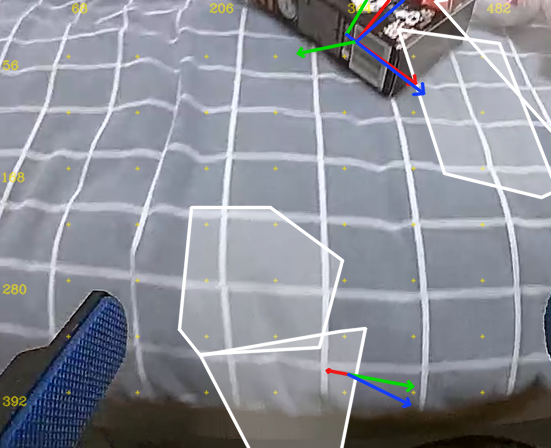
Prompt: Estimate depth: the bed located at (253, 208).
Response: 26.7 cm.

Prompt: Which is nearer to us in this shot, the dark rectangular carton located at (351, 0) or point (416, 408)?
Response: Point (416, 408).

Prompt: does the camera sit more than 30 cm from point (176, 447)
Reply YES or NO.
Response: YES.

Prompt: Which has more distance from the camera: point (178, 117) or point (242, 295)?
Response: Point (178, 117).

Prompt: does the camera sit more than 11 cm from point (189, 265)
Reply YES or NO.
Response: YES.

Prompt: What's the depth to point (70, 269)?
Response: 26.6 cm.

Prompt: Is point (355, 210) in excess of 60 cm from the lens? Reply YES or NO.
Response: NO.

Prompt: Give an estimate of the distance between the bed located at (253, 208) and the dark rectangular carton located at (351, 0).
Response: 14.6 cm.

